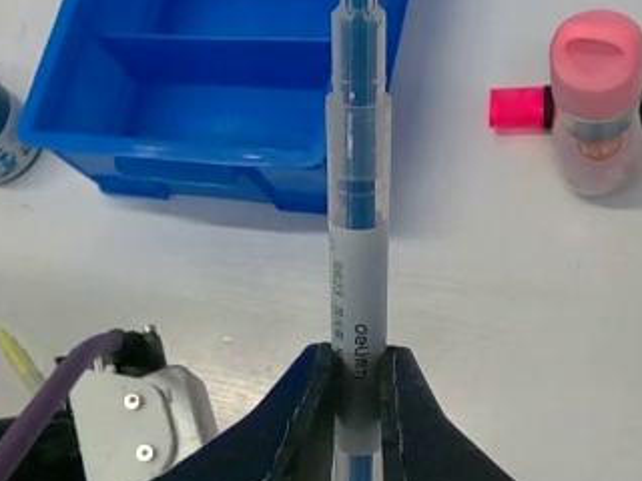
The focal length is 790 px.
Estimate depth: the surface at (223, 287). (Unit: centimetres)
about 49.3 cm
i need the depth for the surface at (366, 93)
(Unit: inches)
about 4.7 in
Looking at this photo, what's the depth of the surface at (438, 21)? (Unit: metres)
about 0.514 m
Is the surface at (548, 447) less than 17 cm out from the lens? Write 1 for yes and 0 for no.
0
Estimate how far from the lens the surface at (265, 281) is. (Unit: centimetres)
about 48.6 cm
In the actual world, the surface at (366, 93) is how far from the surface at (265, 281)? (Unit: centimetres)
about 37.2 cm
